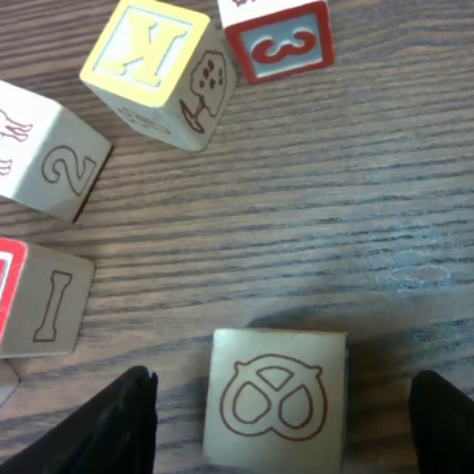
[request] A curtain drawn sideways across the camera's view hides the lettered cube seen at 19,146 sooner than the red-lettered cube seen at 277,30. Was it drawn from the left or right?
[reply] left
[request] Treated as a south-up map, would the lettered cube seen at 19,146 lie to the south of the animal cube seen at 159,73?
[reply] no
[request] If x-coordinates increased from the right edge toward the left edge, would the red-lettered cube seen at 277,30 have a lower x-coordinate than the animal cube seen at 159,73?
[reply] yes
